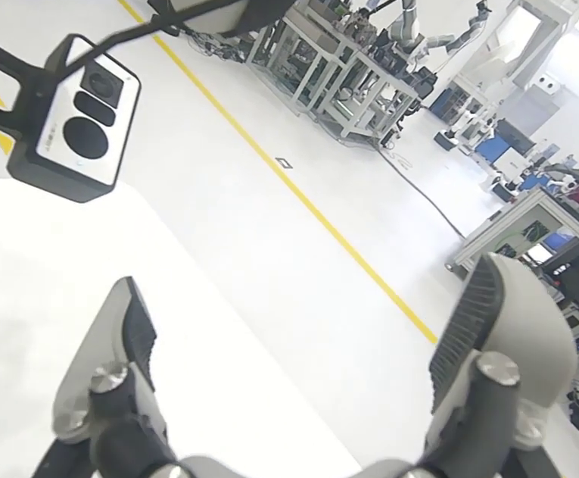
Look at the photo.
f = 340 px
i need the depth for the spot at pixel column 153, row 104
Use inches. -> 86.5
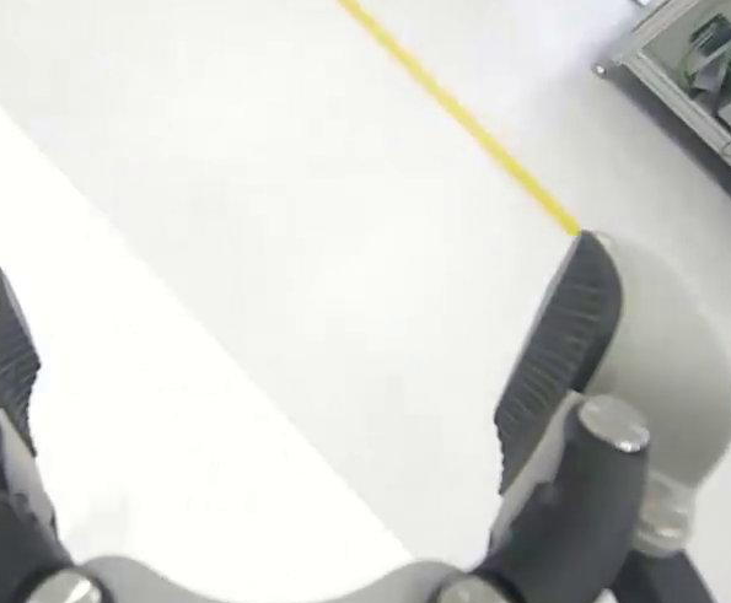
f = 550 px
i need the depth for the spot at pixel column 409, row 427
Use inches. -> 55.3
